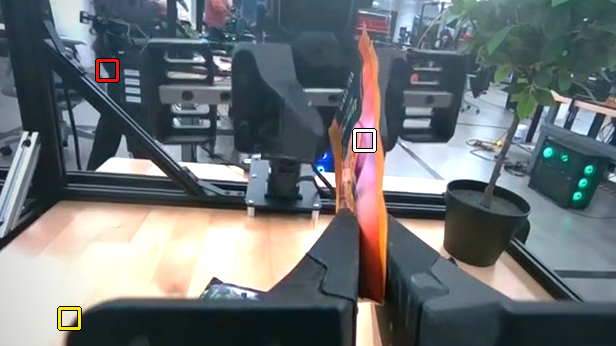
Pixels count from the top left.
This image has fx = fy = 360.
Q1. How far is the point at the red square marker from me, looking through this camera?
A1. 1690 millimeters

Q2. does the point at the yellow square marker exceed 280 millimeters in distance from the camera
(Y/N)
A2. Y

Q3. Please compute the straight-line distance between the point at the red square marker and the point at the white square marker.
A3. 1904 millimeters

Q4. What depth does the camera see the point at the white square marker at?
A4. 101 millimeters

